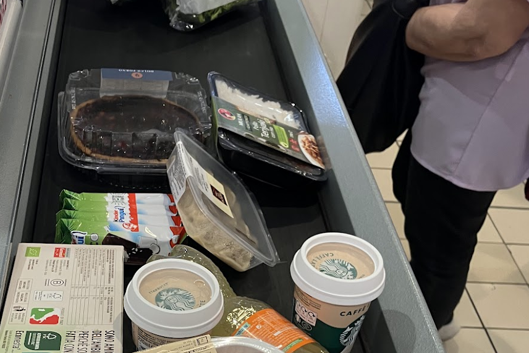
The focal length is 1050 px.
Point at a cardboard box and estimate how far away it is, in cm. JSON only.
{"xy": [47, 344], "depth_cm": 81.1}
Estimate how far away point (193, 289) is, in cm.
82.2
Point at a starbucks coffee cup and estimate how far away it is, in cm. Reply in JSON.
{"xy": [335, 289], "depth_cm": 81.7}
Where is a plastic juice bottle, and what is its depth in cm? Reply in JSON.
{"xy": [272, 332], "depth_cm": 81.8}
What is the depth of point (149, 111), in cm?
116.2
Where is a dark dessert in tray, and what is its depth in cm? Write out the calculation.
Pixel: (130, 127)
Endpoints: (71, 128), (199, 126)
Span in pixels = √((199 − 71)² + (128 − 126)²) = 128 px
True span ≈ 13.9 cm
Distance = focal length × true span / span in pixels = 1050 × 13.9 / 128 = 114.0 cm
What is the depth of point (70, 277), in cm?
88.2
